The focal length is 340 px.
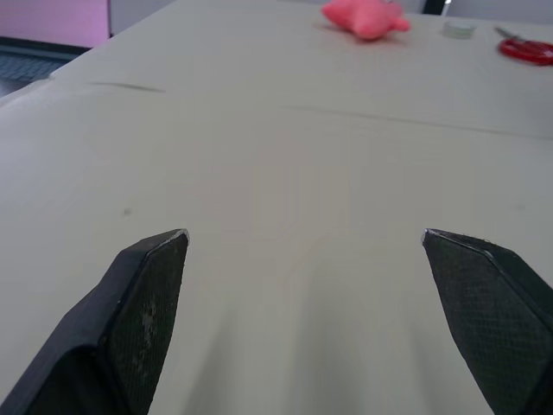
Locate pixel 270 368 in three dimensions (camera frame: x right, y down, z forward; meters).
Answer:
(-0.002, 0.061, 0.129)

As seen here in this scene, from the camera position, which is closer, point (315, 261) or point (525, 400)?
point (525, 400)

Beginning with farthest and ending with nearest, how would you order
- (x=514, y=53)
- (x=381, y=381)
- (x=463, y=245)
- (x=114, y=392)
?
1. (x=514, y=53)
2. (x=381, y=381)
3. (x=463, y=245)
4. (x=114, y=392)

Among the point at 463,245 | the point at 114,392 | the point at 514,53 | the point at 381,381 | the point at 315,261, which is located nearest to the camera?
the point at 114,392

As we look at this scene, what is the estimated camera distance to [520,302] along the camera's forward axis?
0.062 m

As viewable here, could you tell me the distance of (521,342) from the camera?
0.062 meters

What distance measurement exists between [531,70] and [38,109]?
0.515 meters

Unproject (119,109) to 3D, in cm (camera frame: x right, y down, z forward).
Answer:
(-13.3, -8.5, 28.7)

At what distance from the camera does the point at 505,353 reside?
0.066 meters

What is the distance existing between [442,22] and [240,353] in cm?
61.0

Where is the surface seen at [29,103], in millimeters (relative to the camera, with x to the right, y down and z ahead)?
(-213, -91, 290)

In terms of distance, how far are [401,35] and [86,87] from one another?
1.336ft

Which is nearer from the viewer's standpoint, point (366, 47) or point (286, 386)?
point (286, 386)

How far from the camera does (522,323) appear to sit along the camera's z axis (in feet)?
0.202

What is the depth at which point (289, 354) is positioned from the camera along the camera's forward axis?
13.3 centimetres

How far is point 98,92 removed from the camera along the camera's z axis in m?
0.311

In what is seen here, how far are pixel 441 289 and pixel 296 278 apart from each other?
77 mm

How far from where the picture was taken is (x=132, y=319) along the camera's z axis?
6.3cm

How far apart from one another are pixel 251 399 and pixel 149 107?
0.251 meters

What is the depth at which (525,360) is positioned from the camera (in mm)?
61

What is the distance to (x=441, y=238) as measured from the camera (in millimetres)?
90

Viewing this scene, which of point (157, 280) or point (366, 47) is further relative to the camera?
point (366, 47)

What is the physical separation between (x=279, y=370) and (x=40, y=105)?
0.298 metres
